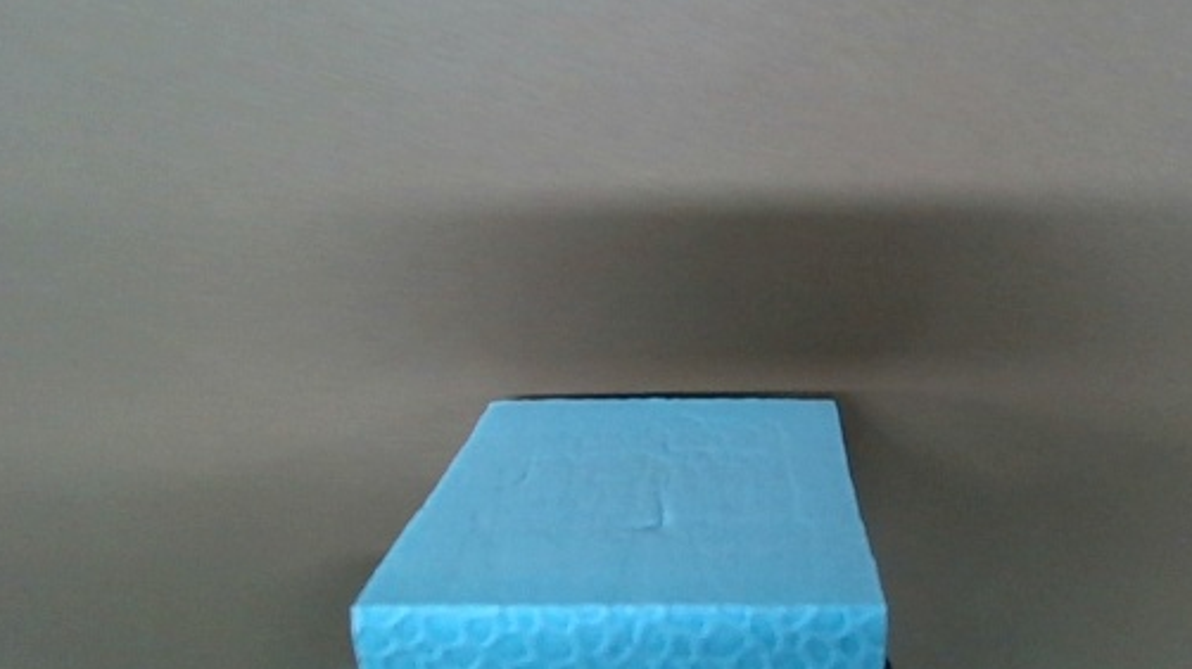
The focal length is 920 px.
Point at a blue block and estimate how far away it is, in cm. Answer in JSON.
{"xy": [620, 561], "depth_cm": 11.0}
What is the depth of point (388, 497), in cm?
16.7
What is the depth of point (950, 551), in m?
0.174
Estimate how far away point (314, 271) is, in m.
0.156
